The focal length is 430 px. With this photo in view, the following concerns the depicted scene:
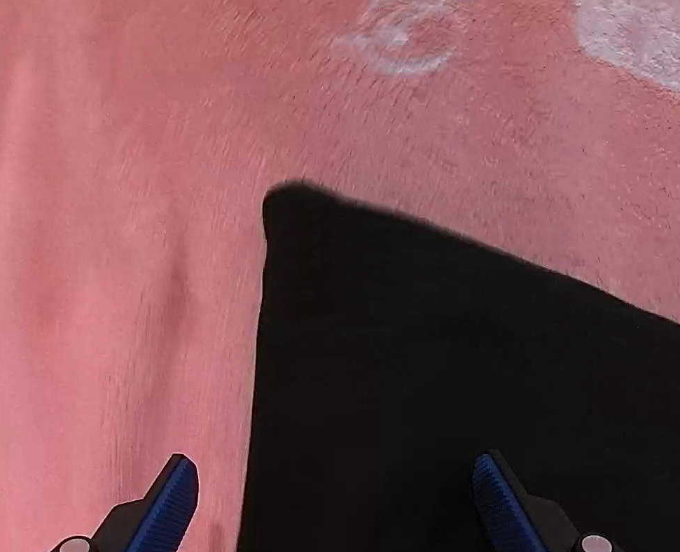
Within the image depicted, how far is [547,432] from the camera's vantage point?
0.133m

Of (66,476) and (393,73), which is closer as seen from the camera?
(66,476)

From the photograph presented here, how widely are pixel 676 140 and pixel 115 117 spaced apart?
28.6cm

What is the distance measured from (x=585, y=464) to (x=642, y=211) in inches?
5.14

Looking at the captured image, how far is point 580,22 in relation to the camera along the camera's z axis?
0.175m

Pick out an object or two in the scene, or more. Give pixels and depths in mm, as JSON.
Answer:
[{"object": "pink fleece blanket", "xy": [90, 193], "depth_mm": 166}, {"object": "black pants", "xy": [475, 333], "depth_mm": 148}]

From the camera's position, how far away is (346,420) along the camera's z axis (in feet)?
0.451

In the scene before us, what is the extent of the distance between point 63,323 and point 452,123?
0.187 meters

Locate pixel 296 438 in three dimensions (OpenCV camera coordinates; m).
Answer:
(-0.015, 0.054, 0.137)

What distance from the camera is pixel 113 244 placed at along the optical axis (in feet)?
0.543

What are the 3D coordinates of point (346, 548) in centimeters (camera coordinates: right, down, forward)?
(0.2, 8.7, 11.9)

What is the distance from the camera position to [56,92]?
6.57 inches

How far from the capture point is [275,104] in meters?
0.173

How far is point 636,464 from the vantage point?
4.94 inches

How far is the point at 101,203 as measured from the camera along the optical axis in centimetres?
16.7

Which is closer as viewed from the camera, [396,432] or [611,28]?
[396,432]

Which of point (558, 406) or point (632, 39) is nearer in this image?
point (558, 406)

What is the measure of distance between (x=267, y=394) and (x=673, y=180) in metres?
0.232
